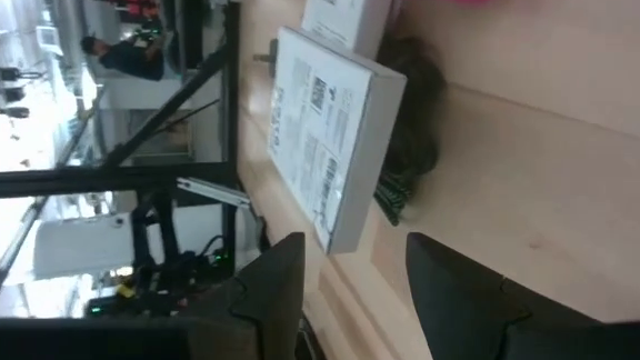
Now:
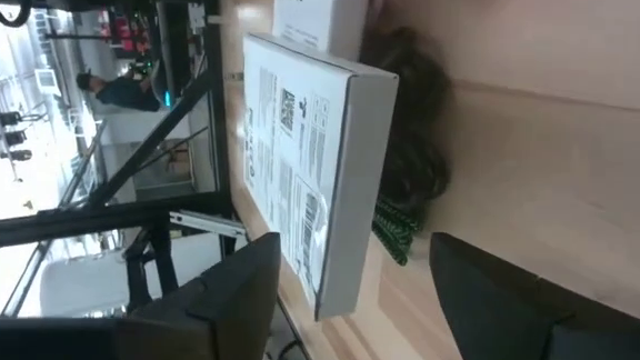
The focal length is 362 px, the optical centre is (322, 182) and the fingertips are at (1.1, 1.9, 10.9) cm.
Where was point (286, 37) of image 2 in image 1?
[317, 32]
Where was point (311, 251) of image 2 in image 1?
[328, 202]
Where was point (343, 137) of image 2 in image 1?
[363, 119]
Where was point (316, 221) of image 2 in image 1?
[335, 179]
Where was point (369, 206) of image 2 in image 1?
[374, 177]
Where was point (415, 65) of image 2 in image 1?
[419, 68]
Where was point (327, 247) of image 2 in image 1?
[341, 200]
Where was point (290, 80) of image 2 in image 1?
[323, 71]
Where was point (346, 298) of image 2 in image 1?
[350, 241]
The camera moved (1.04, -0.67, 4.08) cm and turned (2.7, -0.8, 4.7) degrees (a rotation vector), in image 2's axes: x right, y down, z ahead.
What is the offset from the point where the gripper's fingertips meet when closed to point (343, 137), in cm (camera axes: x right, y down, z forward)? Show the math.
In image 1: (363, 119)
Lens distortion: small
Corrected for the turn = (363, 119) rotated by (-2.7, 0.8, -4.7) degrees = (363, 133)
Parallax in x = 363 - 343 = 20 px
Pixels from centre = 363 - 322 = 41 px
Depth = (focal length × move right - pixels from centre × move ahead) / parallax = (362 × 1.04 - 41 × 4.08) / 20 = (376.48 - 167.28) / 20 = 209.2 / 20 = 10.5 cm
Right of the camera = (x - centre x) × depth / focal length = (343 - 322) × 10.5 / 362 = 0.6 cm
Down from the camera = (y - centre y) × depth / focal length = (137 - 182) × 10.5 / 362 = -1.3 cm
From the fingertips = (right, down, depth) - fingertips = (0.6, -1.3, 10.5) - (1.1, 1.9, 10.9) = (-0.5, -3.2, -0.4) cm
Between the fingers? no
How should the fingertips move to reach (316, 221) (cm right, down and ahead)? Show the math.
In image 1: (335, 179)
Lens distortion: small
Corrected for the turn = (335, 179) rotated by (-2.7, 0.8, -4.7) degrees = (340, 195)
Parallax in y = 195 - 221 = -26 px
Pixels from centre = 195 - 182 = 13 px
Depth = (focal length × move down - pixels from centre × move ahead) / parallax = (362 × (-0.67) - 13 × 4.08) / (-26) = (-242.54 - 53.04) / (-26) = -295.58 / (-26) = 11.4 cm
Right of the camera = (x - centre x) × depth / focal length = (316 - 322) × 11.4 / 362 = -0.2 cm
Down from the camera = (y - centre y) × depth / focal length = (221 - 182) × 11.4 / 362 = 1.2 cm
From the fingertips = (right, down, depth) - fingertips = (-0.2, 1.2, 11.4) - (1.1, 1.9, 10.9) = (-1.3, -0.7, 0.5) cm
Between the fingers? maybe
